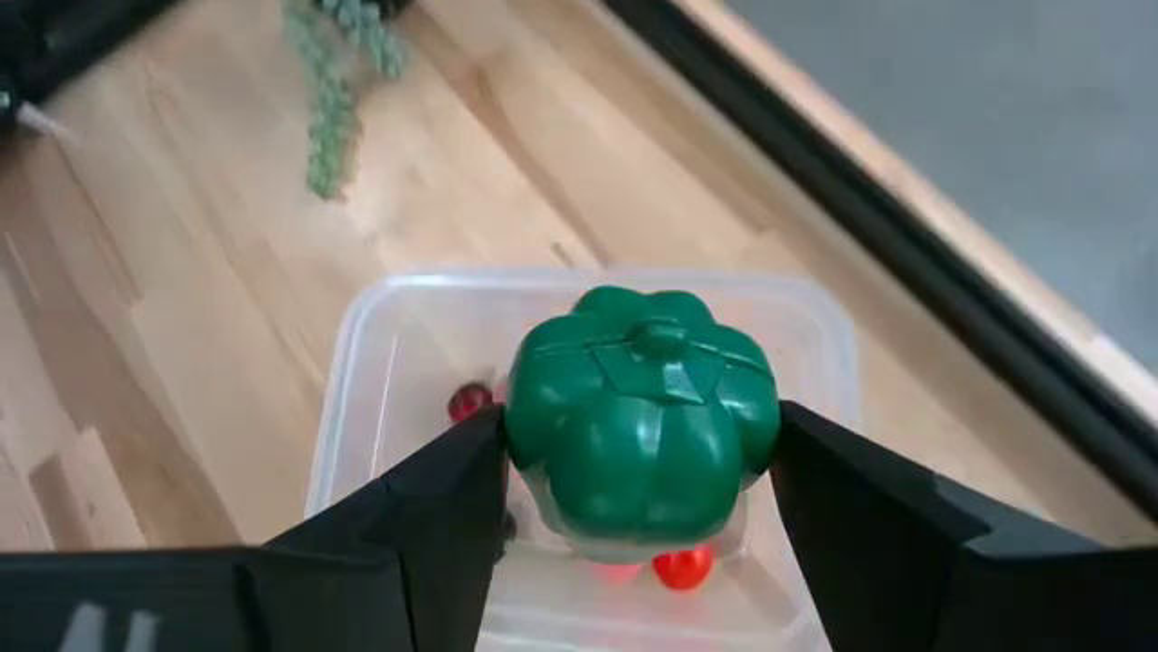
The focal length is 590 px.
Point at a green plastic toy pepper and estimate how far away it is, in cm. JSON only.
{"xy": [641, 395], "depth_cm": 9.0}
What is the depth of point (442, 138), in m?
0.33
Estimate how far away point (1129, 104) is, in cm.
27.1
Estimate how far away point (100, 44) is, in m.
0.38
